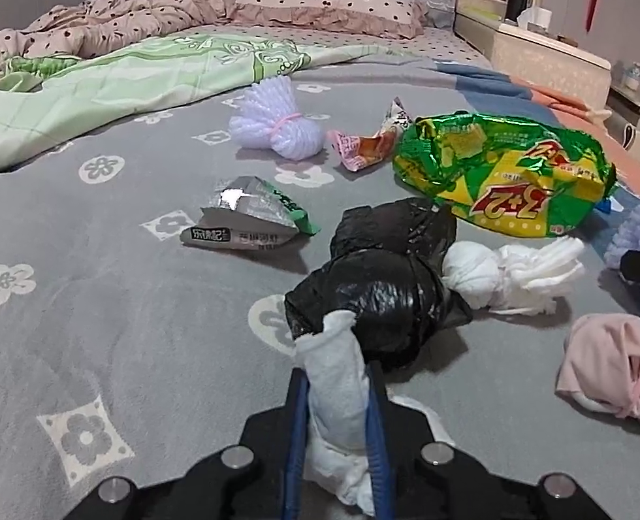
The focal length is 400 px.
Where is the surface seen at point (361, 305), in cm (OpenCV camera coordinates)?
(1.6, 1.7, 15.0)

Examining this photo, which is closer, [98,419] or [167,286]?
[98,419]

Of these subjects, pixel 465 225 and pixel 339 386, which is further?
pixel 465 225

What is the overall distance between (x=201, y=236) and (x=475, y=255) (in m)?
0.16

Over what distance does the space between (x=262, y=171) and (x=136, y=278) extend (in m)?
0.15

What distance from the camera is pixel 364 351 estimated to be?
149mm

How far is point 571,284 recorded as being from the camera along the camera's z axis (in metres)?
0.18

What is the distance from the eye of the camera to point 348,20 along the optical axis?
1.36 m

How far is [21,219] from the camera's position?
0.25 m

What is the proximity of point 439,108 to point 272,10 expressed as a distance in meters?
1.24

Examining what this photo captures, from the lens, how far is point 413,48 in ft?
3.78

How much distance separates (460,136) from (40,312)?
30.4 cm

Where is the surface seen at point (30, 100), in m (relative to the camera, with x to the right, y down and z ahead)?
(-0.358, -0.202, 0.372)

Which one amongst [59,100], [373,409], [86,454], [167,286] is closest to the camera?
[373,409]

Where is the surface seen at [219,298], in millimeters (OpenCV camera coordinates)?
(-53, 20, 205)

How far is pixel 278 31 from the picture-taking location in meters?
1.30

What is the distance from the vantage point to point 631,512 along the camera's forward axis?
104 mm

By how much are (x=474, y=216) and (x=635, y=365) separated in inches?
6.84

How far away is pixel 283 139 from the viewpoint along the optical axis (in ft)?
1.03

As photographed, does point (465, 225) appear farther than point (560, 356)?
Yes

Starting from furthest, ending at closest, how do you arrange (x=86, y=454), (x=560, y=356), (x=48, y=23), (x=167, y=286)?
(x=48, y=23)
(x=167, y=286)
(x=560, y=356)
(x=86, y=454)

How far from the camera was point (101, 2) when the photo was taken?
4.274 ft

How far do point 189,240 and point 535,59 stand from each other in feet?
4.21
